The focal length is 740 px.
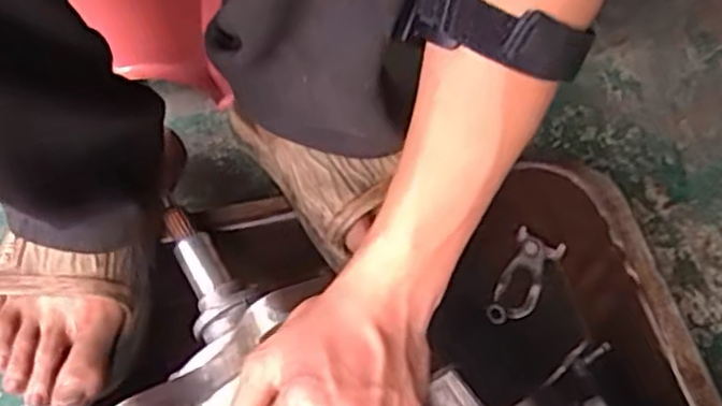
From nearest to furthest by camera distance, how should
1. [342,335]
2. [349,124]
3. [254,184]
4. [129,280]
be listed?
[342,335] < [349,124] < [129,280] < [254,184]

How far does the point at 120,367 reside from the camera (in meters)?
0.472

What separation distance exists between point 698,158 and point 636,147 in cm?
5.6

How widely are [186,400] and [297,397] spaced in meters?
0.105

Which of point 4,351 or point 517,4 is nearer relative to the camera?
point 517,4

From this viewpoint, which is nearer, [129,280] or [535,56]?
[535,56]

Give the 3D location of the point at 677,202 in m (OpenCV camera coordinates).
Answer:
(0.282, 0.000, 0.661)

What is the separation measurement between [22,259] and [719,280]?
0.542 m

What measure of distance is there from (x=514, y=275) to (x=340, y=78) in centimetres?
29.2

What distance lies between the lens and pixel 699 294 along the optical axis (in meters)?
0.620

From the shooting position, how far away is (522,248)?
61.2 centimetres

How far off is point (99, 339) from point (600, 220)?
0.360 m

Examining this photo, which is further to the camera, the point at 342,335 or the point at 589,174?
the point at 589,174

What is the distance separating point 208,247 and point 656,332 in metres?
0.311

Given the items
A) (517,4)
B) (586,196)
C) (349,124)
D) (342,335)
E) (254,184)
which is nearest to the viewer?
(517,4)

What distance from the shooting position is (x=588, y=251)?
0.574 m

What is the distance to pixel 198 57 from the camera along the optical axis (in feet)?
2.160

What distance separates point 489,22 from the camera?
0.981 ft

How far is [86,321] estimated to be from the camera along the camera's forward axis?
0.461m

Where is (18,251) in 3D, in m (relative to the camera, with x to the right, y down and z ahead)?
(-0.221, 0.032, 0.479)

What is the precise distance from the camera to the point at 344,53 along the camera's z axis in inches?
14.38

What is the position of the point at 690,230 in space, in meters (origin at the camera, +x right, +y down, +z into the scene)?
(0.288, 0.024, 0.648)

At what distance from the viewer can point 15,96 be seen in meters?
0.330
